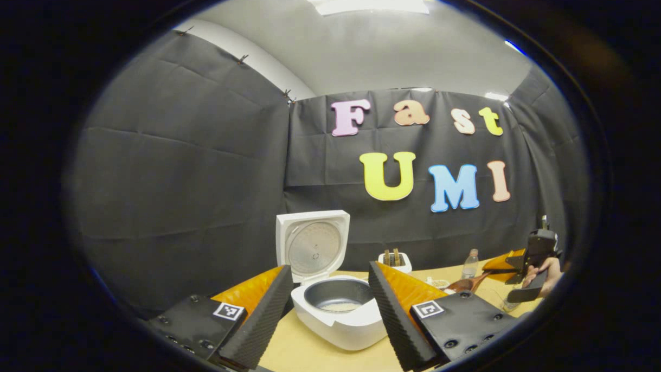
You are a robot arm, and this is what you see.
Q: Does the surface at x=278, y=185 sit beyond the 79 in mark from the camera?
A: No.
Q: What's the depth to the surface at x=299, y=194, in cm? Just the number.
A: 112.1
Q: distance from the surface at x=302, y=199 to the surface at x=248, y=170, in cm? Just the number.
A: 40.7
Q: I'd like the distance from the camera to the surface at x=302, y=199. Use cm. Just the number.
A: 110.7
